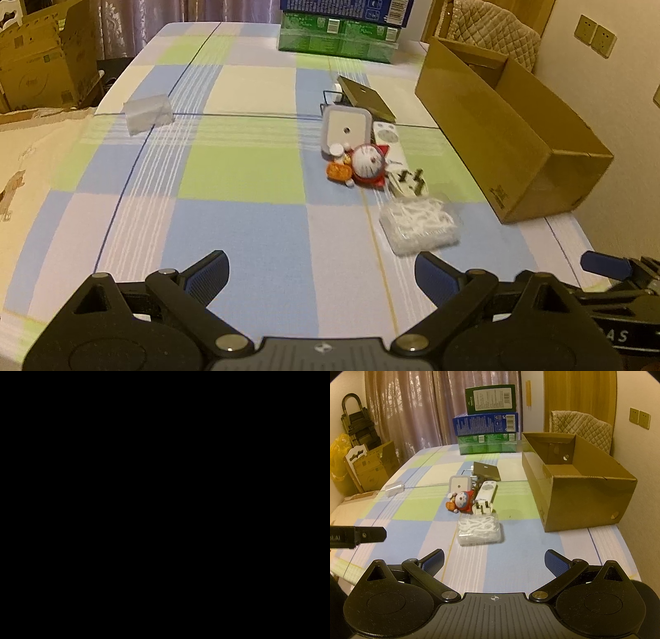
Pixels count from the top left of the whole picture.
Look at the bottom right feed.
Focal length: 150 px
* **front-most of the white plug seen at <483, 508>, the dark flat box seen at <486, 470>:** white plug
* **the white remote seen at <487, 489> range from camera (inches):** 16.8
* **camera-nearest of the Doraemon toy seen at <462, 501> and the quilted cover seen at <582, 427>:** Doraemon toy
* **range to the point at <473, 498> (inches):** 15.0
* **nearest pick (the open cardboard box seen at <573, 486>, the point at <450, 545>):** open cardboard box seen at <573, 486>
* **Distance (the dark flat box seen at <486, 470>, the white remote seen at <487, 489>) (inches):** 4.0
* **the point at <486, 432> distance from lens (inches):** 23.6
